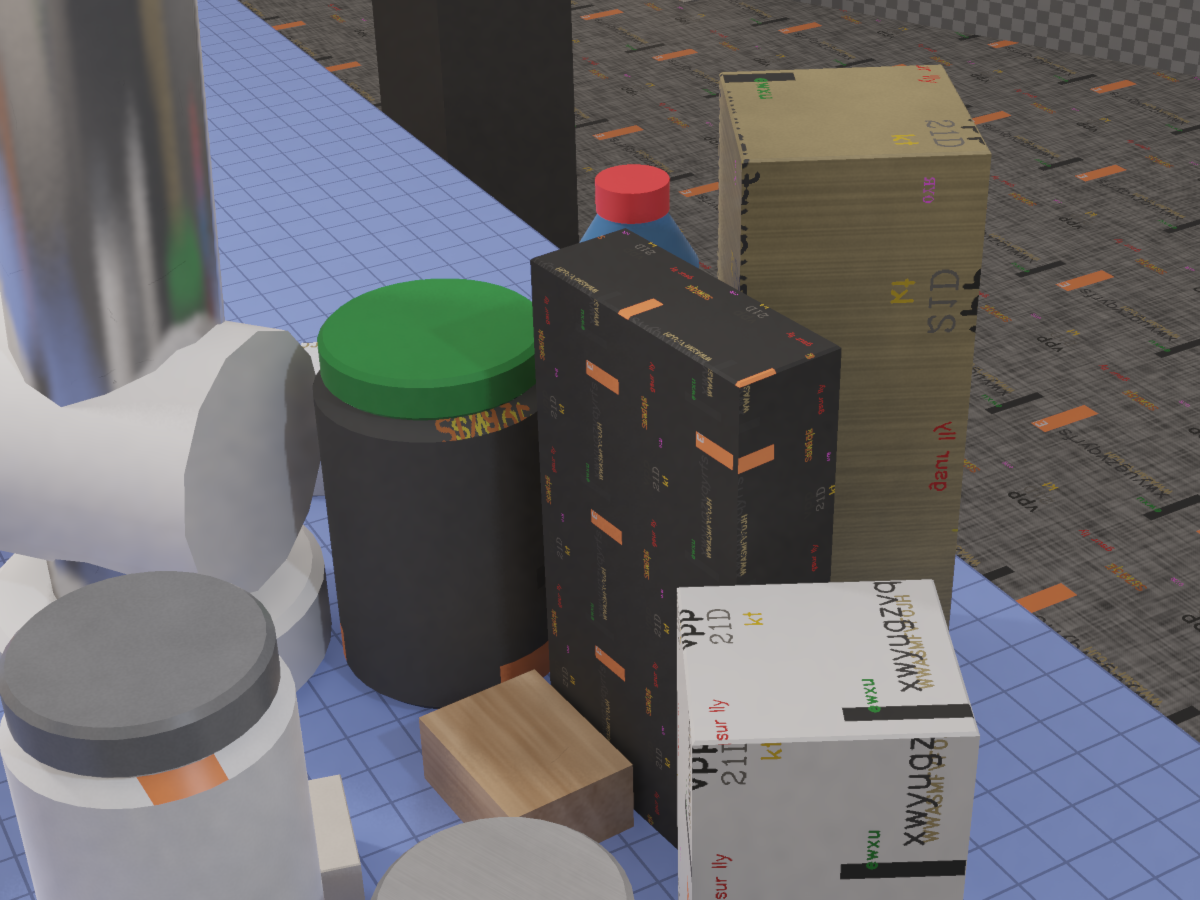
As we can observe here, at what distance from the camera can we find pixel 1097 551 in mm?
1939

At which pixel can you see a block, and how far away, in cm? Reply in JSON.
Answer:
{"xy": [527, 760], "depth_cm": 59.7}

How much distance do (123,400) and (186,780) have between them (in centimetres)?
19.8

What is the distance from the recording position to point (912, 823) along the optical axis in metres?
0.466

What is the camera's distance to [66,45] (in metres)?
0.551

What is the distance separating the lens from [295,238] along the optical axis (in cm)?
100.6

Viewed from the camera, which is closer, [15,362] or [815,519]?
[815,519]

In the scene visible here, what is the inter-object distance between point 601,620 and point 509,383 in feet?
0.268

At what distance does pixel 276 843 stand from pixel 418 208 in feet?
2.038

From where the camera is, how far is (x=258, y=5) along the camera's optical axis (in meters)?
3.564

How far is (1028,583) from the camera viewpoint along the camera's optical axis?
1894 millimetres

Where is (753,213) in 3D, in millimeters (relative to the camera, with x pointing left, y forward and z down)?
(-44, 540, -68)

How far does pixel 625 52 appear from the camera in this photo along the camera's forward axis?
3.286 metres

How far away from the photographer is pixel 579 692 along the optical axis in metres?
0.619

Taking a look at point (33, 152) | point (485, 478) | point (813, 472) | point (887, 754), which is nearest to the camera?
point (887, 754)

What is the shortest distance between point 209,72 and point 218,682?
0.868 metres

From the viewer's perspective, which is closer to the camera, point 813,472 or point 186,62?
point 813,472

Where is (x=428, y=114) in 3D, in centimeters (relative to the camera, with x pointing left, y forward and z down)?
(21.1, 230.9, -41.4)
